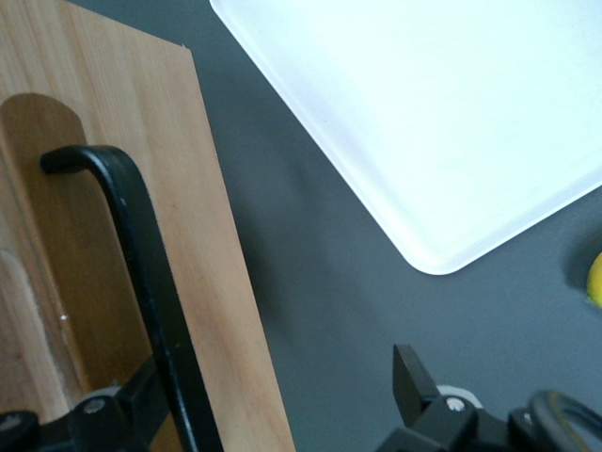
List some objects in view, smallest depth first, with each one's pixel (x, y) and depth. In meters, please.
- wooden board: [71, 326]; 0.124 m
- white plastic tray: [460, 126]; 0.315 m

